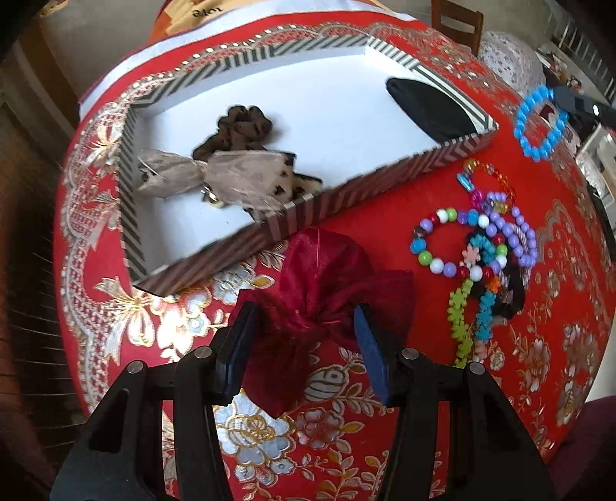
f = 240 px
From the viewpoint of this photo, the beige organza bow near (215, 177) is thirteen centimetres away.
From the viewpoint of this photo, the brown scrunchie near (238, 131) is sixteen centimetres away.
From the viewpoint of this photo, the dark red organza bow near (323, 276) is eleven centimetres away.
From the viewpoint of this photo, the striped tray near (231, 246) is twelve centimetres away.
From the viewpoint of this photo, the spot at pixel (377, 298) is twelve centimetres away.
